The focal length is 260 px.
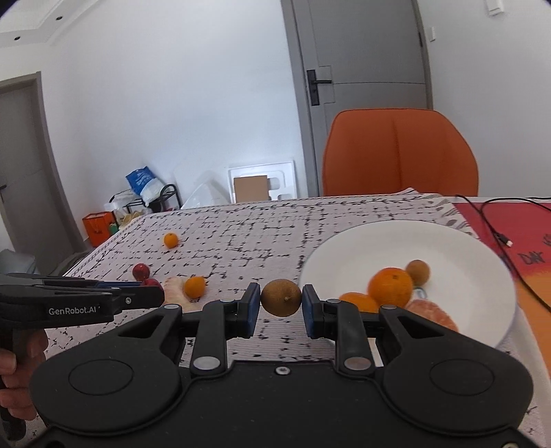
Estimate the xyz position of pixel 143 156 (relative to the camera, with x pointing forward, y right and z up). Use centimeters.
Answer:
(181.6, -113.7, 58.1)

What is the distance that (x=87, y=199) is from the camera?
210.2 centimetres

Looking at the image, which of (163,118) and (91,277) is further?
(163,118)

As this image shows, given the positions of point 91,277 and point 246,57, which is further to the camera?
point 246,57

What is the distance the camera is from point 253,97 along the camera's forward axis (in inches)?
59.64

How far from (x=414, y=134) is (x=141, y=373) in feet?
2.628

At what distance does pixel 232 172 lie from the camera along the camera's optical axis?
1.756m

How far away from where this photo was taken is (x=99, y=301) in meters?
0.124

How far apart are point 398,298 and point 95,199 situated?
108.81 inches

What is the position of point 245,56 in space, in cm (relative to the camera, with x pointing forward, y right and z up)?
(138.6, -24.7, 110.5)

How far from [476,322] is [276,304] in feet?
0.589

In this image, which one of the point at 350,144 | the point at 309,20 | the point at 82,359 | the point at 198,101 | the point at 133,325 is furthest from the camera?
the point at 198,101

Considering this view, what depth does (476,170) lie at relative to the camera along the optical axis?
572 millimetres

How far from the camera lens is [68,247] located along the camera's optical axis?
2.026 m

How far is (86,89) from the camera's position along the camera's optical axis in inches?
61.23

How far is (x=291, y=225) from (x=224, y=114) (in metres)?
1.478

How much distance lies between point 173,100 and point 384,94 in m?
1.452

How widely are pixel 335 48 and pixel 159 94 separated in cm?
128.2

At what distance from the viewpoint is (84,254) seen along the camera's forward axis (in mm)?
2044

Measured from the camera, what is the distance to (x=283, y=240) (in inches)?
14.17

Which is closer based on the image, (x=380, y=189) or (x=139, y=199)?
(x=380, y=189)

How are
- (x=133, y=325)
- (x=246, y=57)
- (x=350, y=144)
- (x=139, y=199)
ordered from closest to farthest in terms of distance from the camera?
(x=133, y=325) → (x=350, y=144) → (x=246, y=57) → (x=139, y=199)

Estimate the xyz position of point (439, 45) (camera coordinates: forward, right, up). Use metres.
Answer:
(0.971, 0.888, 1.033)
